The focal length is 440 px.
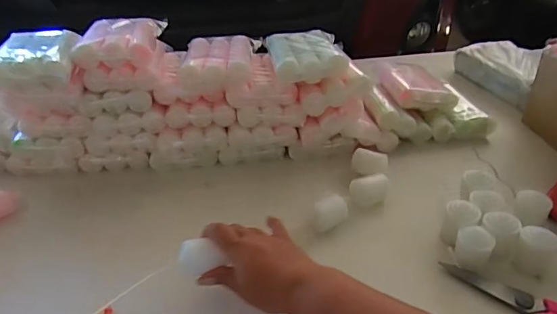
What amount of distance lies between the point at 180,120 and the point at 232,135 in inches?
3.14

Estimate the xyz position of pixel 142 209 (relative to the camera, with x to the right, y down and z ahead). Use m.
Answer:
(-0.182, 0.070, 0.592)

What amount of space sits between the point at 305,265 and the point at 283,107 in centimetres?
29.5

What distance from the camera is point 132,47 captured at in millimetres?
597

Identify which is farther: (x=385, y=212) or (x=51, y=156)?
(x=51, y=156)

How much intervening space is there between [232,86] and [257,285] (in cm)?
30.6

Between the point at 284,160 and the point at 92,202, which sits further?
the point at 284,160

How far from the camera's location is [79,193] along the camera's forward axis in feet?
2.029

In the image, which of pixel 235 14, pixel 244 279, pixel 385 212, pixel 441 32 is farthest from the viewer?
pixel 441 32

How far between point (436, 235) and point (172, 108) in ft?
1.303

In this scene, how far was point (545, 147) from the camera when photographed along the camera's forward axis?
703 mm

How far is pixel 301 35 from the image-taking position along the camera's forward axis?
0.734 metres

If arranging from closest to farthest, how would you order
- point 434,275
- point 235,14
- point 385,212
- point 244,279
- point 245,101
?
point 244,279 < point 434,275 < point 385,212 < point 245,101 < point 235,14

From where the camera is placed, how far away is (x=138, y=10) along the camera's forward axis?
1.249 m

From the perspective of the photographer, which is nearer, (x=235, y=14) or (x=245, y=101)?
(x=245, y=101)

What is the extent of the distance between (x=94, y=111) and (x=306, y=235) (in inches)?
13.61

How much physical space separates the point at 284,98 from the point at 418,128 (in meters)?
0.221

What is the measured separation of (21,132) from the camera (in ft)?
2.088

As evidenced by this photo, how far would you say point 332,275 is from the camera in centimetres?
38.9

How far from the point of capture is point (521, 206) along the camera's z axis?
0.531 meters

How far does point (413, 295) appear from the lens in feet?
1.535

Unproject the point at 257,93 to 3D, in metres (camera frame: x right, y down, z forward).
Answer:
(-0.029, -0.091, 0.634)

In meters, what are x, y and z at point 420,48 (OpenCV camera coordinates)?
(0.466, -0.357, 1.460)
